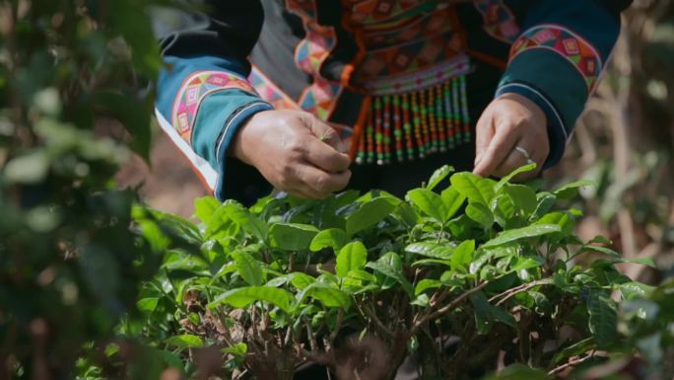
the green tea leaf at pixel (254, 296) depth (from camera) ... 177 centimetres
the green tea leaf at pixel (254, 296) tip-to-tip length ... 8 centimetres
